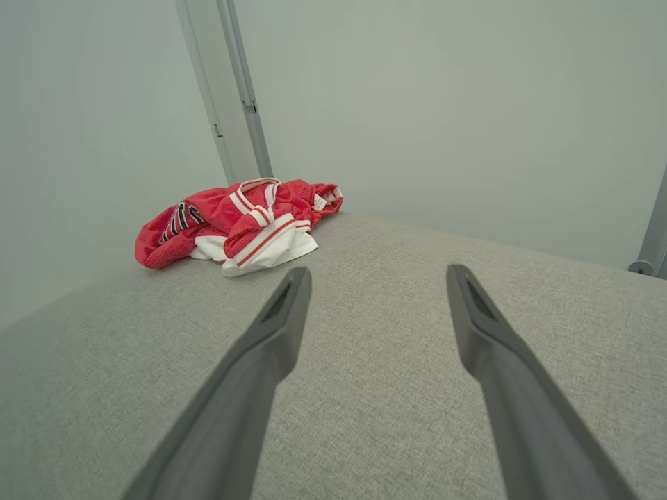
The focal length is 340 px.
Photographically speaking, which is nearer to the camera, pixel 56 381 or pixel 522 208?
pixel 56 381

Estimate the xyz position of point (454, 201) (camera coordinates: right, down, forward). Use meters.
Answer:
(0.264, -0.106, 0.721)

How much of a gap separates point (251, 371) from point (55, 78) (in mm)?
914

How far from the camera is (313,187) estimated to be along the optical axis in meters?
0.532

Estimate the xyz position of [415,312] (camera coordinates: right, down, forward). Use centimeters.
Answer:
(7.3, 5.6, 29.8)

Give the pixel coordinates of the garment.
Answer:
(237, 222)

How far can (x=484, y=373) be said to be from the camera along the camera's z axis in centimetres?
7.6

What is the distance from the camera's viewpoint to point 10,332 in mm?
411

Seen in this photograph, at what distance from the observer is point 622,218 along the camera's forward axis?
1.716ft

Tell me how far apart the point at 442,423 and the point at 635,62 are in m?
0.567

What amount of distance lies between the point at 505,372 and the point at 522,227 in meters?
0.673

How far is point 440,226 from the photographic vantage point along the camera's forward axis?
77.2 cm

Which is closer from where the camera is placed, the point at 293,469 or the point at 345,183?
the point at 293,469

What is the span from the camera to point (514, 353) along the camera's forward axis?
0.235 feet

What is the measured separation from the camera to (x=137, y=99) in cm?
82.9

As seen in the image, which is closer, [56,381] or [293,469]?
[293,469]

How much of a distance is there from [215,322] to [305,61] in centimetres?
71.9

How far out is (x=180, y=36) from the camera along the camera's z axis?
854 mm
